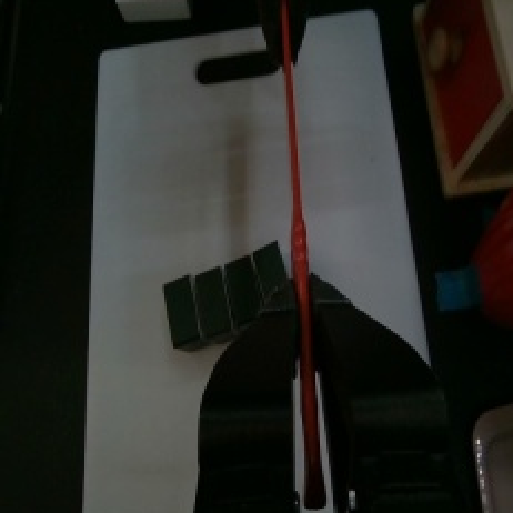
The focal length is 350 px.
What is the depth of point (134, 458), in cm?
27.6
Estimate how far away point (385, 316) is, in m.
0.282
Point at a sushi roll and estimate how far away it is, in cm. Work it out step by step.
Location: (232, 296)
Endpoints: (227, 295), (259, 289)
Span in pixels = sqrt((259 - 227)**2 + (295 - 289)**2) = 33 px
Physical span ~ 2.5 cm
Distance from the camera = focal length * physical span / span in pixels = 350 * 2.5 / 33 = 26.5 cm
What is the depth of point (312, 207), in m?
0.310
